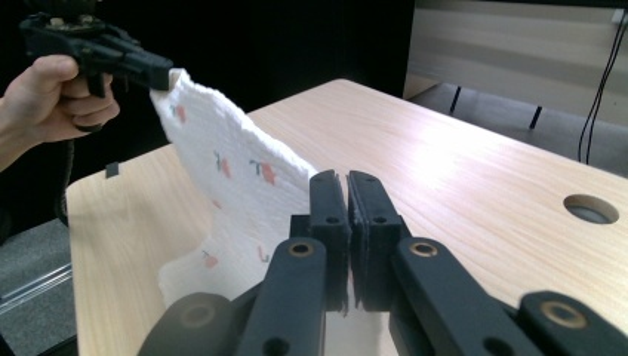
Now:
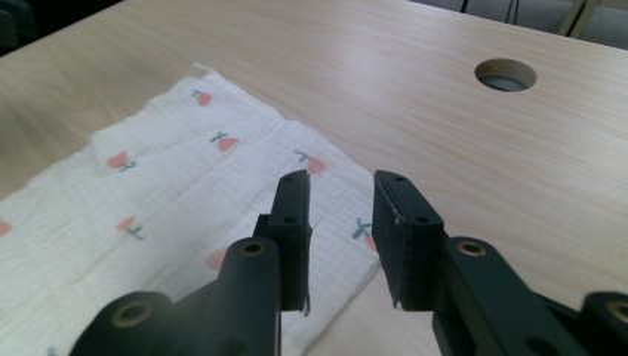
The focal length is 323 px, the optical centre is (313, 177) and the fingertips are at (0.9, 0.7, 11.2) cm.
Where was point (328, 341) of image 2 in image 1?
out of view
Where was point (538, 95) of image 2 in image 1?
[622, 231]
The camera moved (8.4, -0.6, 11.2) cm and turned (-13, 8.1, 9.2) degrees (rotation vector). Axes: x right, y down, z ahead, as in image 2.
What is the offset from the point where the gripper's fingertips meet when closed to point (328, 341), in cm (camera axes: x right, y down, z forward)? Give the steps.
Match in image 1: out of view, so can't triangulate
Depth ≈ 16.9 cm
Right of the camera = (x - centre x) × depth / focal length = (328 - 313) × 16.9 / 323 = 0.8 cm
Down from the camera = (y - centre y) × depth / focal length = (341 - 177) × 16.9 / 323 = 8.6 cm
Offset = (right, down, depth) - fingertips = (0.8, 8.6, 16.9) - (0.9, 0.7, 11.2) = (-0.1, 7.9, 5.7) cm
Between the fingers? no
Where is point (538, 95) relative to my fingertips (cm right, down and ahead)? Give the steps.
Match in image 1: (622, 231)
Lens distortion: small
With the camera's turn undone = (622, 231) rotated by (13, -8.1, -9.2) degrees = (544, 114)
Parallax in y = 114 - 95 = 19 px
Pixels from centre = 114 - 177 = -63 px
Depth = (focal length × move down - pixels from centre × move ahead) / parallax = (323 × (-0.6) - (-63) × 11.2) / 19 = (-193.8 - (-705.6)) / 19 = 511.8 / 19 = 26.9 cm
Right of the camera ≈ 18.9 cm
Down from the camera ≈ -6.9 cm
Offset = (right, down, depth) - fingertips = (18.9, -6.9, 26.9) - (0.9, 0.7, 11.2) = (18.0, -7.6, 15.7) cm
Between the fingers? no
